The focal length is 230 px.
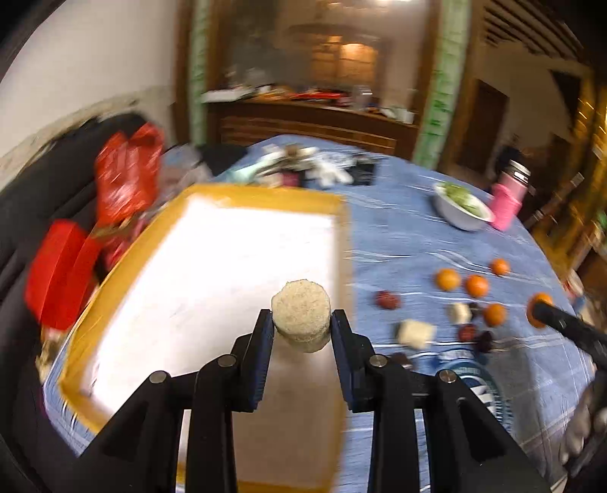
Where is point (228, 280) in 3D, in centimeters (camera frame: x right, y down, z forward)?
(-8.3, 2.8, 25.4)

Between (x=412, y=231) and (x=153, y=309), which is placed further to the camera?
(x=412, y=231)

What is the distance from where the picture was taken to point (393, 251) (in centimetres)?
32.5

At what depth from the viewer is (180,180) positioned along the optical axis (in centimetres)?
88.5

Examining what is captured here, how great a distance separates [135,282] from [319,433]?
243 mm

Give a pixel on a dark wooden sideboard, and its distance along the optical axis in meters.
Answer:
(310,121), 1.093 meters

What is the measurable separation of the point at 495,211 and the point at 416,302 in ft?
1.408

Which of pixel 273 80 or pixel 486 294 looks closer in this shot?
pixel 486 294

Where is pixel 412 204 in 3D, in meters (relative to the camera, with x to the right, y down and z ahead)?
(0.237, -0.110, 0.452)

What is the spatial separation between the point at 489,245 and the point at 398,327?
0.349m

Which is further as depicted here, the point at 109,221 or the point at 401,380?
the point at 109,221

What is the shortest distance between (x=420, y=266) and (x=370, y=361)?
0.272 meters

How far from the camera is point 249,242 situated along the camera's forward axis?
304 mm

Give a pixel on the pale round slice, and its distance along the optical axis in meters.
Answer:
[301,320], 0.109 meters

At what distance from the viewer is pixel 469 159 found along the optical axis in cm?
335.8

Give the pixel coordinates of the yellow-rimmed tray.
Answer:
(261, 199)

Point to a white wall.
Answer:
(95,64)

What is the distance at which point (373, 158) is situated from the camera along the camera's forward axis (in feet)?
1.601

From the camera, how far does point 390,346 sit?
0.212 m

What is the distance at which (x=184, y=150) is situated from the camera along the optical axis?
2.998 feet

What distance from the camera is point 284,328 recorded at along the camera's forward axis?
0.354ft
